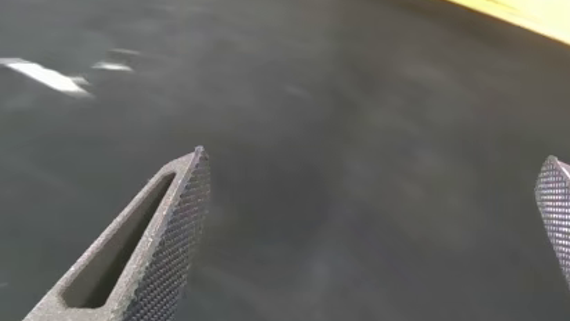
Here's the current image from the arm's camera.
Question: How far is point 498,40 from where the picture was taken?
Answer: 388 millimetres

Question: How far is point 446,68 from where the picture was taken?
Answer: 386 millimetres

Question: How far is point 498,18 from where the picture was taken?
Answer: 398 millimetres

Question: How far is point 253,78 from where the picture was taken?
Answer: 418 millimetres

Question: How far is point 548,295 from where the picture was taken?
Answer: 302 millimetres

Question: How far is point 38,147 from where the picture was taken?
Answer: 427 millimetres

